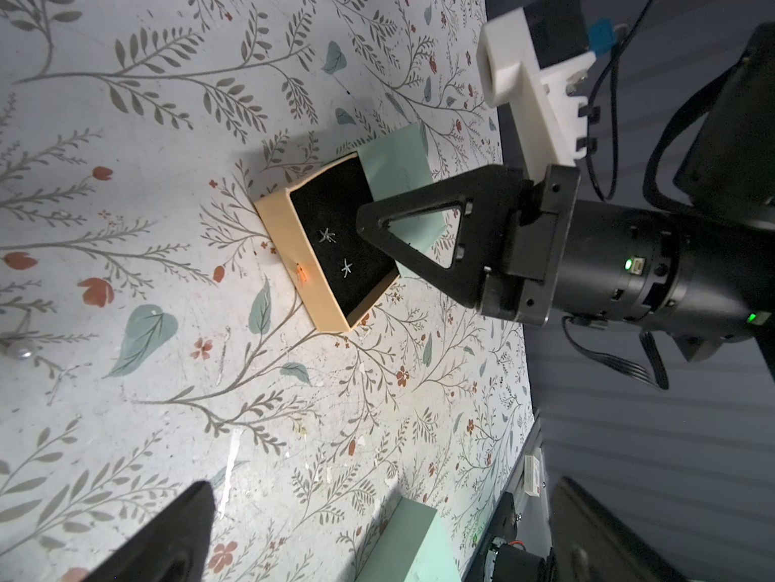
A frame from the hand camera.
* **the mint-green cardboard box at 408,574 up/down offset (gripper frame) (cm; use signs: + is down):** 18.8
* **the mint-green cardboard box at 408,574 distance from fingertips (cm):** 20.4
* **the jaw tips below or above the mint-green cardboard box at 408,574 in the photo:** above
